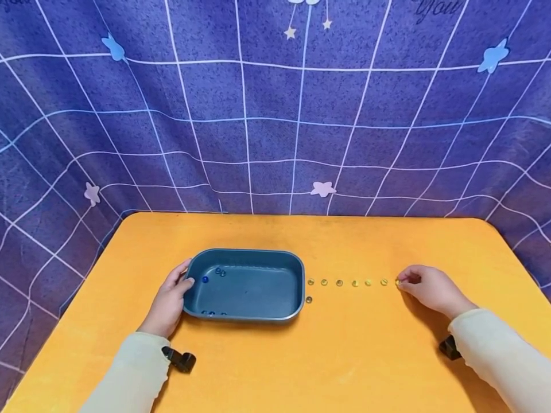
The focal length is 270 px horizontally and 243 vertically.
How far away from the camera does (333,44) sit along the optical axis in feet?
1.327

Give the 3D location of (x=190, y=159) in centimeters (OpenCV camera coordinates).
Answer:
(-20.3, -12.5, 64.6)

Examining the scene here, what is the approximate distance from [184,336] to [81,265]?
12.28 inches

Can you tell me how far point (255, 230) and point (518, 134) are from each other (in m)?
0.620

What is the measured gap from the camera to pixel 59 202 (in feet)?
1.807

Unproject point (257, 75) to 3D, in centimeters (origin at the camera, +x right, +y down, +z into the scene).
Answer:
(-3.1, -24.7, 46.5)

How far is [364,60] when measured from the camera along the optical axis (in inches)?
16.53

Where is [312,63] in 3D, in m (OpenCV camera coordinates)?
(0.057, -0.247, 0.428)

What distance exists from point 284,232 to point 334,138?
30.2cm

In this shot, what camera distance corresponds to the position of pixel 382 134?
0.527m

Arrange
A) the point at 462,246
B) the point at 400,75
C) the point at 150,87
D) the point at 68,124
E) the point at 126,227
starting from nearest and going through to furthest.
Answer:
the point at 400,75 → the point at 150,87 → the point at 68,124 → the point at 462,246 → the point at 126,227

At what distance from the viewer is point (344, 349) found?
50.3cm

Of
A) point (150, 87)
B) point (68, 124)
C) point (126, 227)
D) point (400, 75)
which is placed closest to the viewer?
point (400, 75)

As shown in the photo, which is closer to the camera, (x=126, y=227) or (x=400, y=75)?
(x=400, y=75)

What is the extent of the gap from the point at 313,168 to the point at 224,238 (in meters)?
0.300

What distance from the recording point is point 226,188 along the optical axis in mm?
674

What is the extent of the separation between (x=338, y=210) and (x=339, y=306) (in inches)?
11.30

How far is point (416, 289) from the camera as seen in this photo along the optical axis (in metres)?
0.536

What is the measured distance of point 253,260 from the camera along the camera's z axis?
629 mm

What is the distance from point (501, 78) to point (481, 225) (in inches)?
15.99

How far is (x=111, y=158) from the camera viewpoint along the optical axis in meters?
0.641

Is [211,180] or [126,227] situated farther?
[126,227]

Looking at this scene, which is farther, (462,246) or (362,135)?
(462,246)
